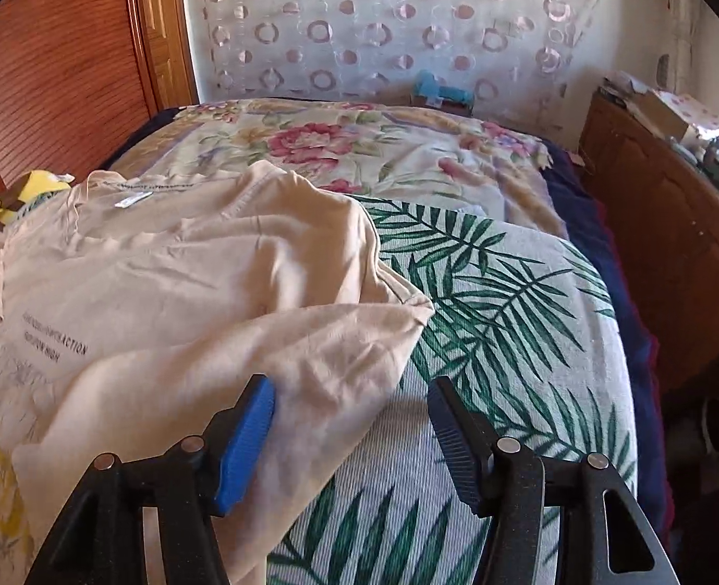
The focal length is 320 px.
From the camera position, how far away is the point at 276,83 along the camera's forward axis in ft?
5.016

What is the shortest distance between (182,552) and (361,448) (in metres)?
0.084

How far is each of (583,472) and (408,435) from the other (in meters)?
0.071

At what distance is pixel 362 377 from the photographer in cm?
11.7

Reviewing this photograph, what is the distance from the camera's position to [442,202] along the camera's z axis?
57.8 centimetres

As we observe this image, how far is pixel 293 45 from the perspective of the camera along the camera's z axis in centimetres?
134.4

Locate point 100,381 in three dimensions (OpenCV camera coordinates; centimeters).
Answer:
(-12.1, 4.1, 11.1)

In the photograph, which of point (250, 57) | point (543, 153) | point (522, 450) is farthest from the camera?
point (250, 57)

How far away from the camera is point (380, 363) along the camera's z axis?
0.120 m

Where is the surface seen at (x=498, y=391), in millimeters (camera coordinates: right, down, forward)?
(60, 42, 125)

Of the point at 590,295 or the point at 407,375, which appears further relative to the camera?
the point at 590,295

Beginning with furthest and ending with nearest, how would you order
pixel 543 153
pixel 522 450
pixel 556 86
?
pixel 556 86 → pixel 543 153 → pixel 522 450

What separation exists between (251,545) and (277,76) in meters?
1.976

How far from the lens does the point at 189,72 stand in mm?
1445

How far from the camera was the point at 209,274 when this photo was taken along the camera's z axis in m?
0.159

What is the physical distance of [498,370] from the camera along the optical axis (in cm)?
13.1

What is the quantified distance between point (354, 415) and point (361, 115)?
3.221 ft

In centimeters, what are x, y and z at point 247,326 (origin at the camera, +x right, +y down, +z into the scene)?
(-4.7, 1.4, 13.0)

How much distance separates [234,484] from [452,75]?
180.6 centimetres

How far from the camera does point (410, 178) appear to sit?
64.7 cm

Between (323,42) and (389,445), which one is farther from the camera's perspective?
(323,42)

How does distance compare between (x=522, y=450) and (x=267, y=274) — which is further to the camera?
(x=267, y=274)

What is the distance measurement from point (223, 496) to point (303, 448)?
4.4cm
